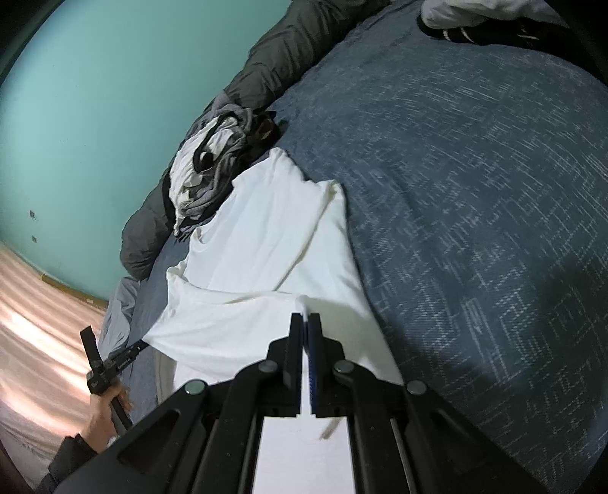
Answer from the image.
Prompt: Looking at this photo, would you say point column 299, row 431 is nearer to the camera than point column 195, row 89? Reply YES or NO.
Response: YES

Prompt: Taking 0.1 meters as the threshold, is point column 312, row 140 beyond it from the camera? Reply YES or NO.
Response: YES

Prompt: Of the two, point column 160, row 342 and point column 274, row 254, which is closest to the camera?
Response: point column 274, row 254

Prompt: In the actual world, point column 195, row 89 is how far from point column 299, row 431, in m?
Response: 1.203 meters

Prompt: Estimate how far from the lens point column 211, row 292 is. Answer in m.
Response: 0.281 meters

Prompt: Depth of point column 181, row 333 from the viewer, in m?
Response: 0.286 meters

